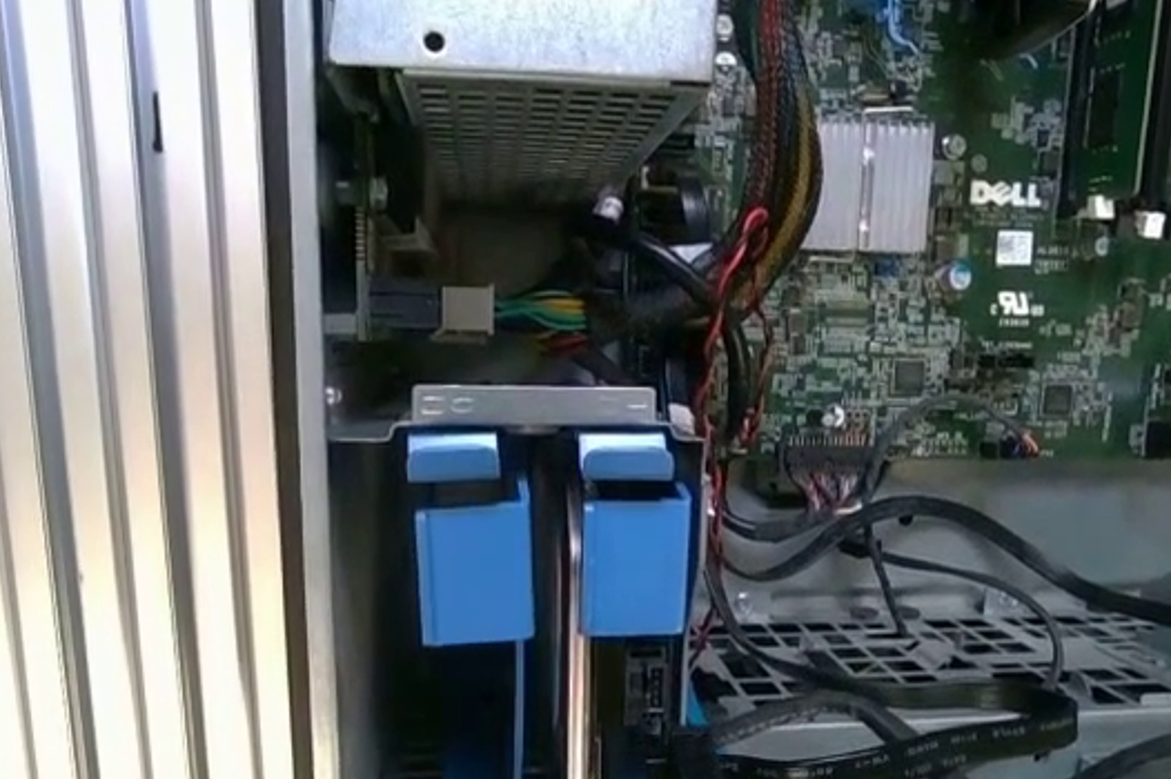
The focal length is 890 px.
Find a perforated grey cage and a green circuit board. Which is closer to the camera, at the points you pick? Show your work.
Perforated grey cage: at (548, 70), depth ≈ 14.1 cm
Green circuit board: at (1091, 328), depth ≈ 31.4 cm
Compare the depths: 14.1 < 31.4
Answer: perforated grey cage
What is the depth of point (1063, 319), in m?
0.311
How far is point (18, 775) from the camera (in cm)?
31.2
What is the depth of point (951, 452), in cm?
31.5
